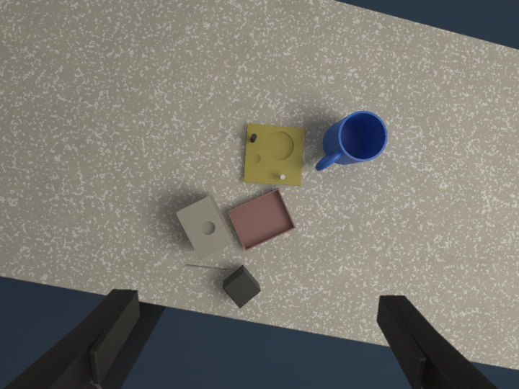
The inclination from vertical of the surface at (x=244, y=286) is 90 degrees.
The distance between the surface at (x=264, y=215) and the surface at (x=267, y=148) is 0.106 m.
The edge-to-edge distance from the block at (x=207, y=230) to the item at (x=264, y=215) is 0.008 m.
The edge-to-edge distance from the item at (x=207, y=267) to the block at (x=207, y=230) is 0.025 m.
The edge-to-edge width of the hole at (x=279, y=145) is 0.045 m.
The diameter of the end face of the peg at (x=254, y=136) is 0.008 m.
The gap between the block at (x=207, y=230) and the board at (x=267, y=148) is 0.053 m.
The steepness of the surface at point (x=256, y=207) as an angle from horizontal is 0 degrees.
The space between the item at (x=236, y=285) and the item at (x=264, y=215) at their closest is 0.024 m.
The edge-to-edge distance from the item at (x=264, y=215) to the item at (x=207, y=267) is 0.041 m.
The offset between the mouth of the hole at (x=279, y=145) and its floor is 0.005 m.
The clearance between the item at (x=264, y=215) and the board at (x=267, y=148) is 0.006 m.
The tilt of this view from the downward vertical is 5 degrees.
